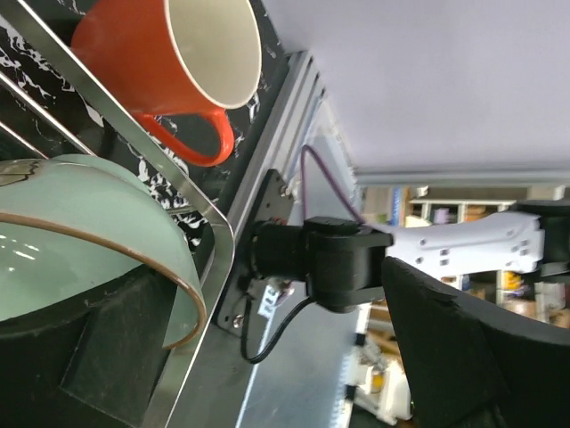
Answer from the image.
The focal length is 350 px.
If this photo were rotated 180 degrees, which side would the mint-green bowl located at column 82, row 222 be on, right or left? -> Right
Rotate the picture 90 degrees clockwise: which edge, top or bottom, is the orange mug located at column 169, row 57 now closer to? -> Top
